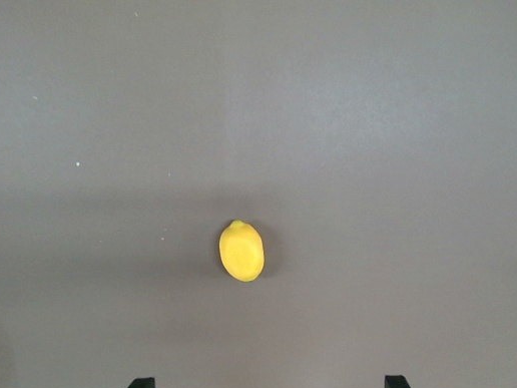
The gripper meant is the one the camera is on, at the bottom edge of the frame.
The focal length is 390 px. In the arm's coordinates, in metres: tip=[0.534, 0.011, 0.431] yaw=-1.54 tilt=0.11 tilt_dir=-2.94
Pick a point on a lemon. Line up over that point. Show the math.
Lemon: at (240, 243)
Going straight down, the gripper lands at: (280, 218)
Gap right in the image ~ -0.056 m
Gap up in the image ~ -0.025 m
Image right, in the arm's axes = (cos(yaw), sin(yaw)) = (cos(-1.54), sin(-1.54)) = (0.031, -1.000)
Image up, in the arm's axes = (-sin(yaw), cos(yaw)) = (1.000, 0.031)
Move = gap right * image right + gap up * image up = -0.056 * (0.031, -1.000) + (-0.025) * (1.000, 0.031) = (-0.027, 0.055) m
New position = tip + move = (0.534, 0.011) + (-0.027, 0.055) = (0.507, 0.066) m
Length of the move = sqrt((-0.027)**2 + 0.055**2) = 0.061 m
Lined up already (within 0.02 m)? 0.061 >= 0.02, so no
